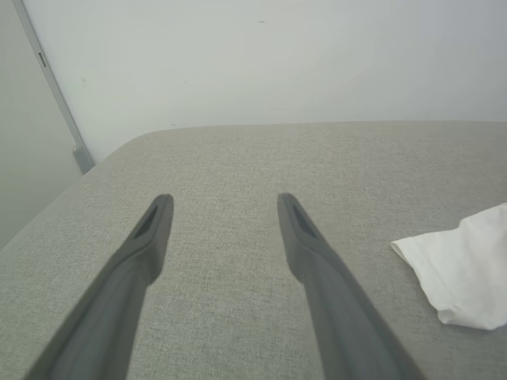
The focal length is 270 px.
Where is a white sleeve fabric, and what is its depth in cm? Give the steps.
Pixel: (486, 275)
Edges: (463, 219), (499, 325)
Apparent size = √((499 - 463)² + (325 - 219)²) = 112 px
Physical size ≈ 8.0 cm
Depth = focal length · physical size / apparent size = 270 · 8.0 / 112 = 19.3 cm
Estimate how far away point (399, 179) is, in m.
0.288
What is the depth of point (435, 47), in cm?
52.2
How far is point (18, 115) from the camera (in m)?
0.655
